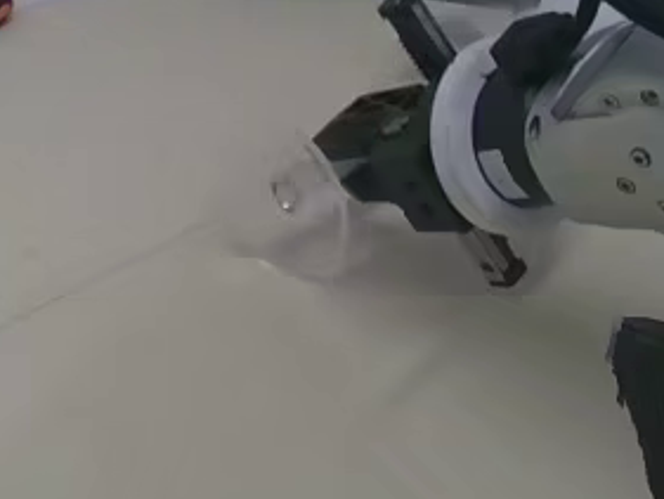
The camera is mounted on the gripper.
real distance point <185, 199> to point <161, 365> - 0.134 m
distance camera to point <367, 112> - 0.381 m
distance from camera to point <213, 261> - 0.400 m
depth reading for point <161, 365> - 0.337 m
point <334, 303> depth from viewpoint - 0.374 m
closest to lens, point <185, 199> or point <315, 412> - point <315, 412>
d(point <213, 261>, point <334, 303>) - 0.060 m
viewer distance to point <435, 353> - 0.346 m
